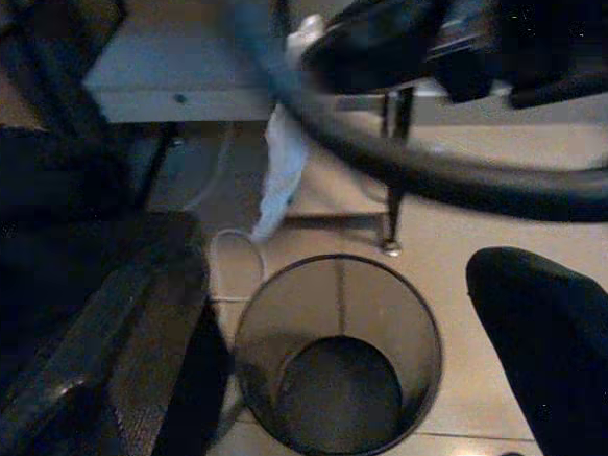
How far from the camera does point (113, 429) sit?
0.061 m

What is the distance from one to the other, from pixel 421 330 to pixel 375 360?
201 millimetres

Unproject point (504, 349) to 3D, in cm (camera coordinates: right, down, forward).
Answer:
(4.1, 2.5, 8.6)

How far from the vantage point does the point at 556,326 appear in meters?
0.070

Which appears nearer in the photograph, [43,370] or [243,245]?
[43,370]

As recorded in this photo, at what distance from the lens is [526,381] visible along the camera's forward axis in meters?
0.078

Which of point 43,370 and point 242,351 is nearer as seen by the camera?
point 43,370

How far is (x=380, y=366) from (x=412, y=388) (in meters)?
0.094

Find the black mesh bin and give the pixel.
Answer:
(338,363)

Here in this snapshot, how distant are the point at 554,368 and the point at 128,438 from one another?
7.0 cm

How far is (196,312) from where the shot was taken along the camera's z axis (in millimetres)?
96

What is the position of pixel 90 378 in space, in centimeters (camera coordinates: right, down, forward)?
(-2.9, 2.1, 5.7)

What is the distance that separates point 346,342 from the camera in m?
0.748

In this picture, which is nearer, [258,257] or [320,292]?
[320,292]

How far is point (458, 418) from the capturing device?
0.688m

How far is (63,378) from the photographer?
0.058 m

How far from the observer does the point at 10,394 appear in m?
0.058
